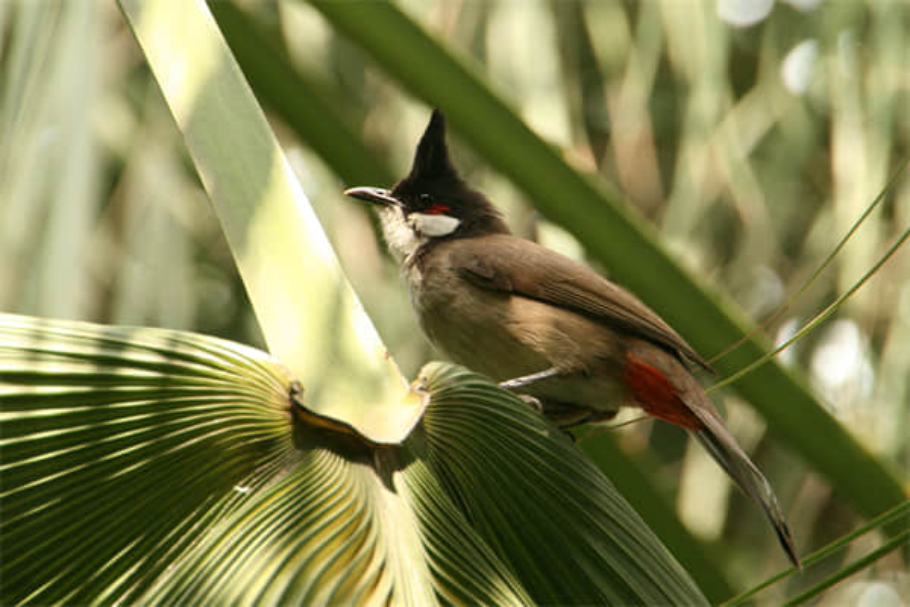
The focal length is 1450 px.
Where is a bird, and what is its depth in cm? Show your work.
Pixel: (545, 319)
Edge pixels: (358, 187), (800, 565)
Span in pixels = √((800 - 358)² + (565 - 187)²) = 582 px
Actual span ≈ 18.0 cm
Distance from the camera = focal length · actual span / span in pixels = 1450 · 18.0 / 582 = 44.8 cm
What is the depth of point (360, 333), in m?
0.290
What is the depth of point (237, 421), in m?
0.277
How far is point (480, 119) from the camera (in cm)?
34.3
